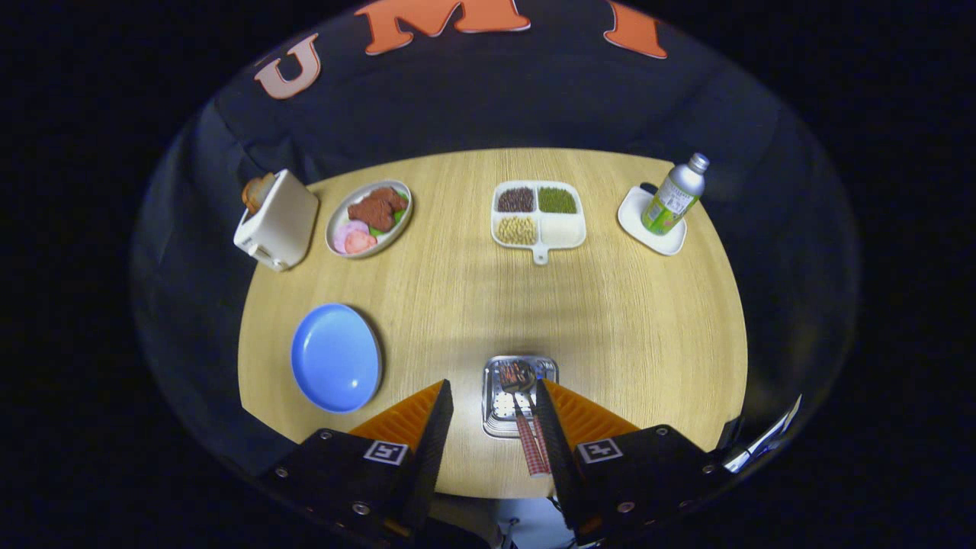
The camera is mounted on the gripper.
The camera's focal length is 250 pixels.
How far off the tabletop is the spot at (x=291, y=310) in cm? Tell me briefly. It's 1.7 centimetres up.
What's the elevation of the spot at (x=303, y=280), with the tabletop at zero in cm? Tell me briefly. It's 1.6 centimetres up.
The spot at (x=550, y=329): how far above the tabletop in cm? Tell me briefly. It's 0.0 centimetres up.
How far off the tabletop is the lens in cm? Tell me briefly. The camera is at 34.2 centimetres.
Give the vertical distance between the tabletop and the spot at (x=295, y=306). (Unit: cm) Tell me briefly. It's 1.6 centimetres up.
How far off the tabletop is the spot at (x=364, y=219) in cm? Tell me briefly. Its height is 3.1 centimetres.
